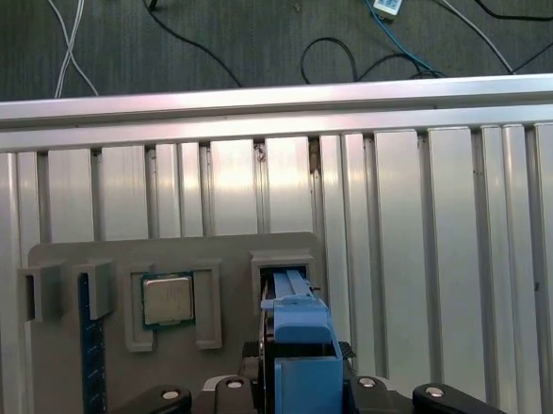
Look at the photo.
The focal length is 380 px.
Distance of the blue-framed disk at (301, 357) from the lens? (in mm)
117 mm or so.
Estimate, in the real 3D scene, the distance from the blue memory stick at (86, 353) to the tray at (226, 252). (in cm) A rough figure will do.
Straight line: 11 cm.
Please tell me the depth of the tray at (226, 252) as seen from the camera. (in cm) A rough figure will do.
Its depth is about 26 cm.
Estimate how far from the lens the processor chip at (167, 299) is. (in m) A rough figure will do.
The depth is 0.25 m.
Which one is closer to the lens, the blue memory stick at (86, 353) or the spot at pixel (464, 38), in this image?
Going with the blue memory stick at (86, 353).
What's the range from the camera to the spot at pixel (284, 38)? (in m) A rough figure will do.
Close to 1.13 m.
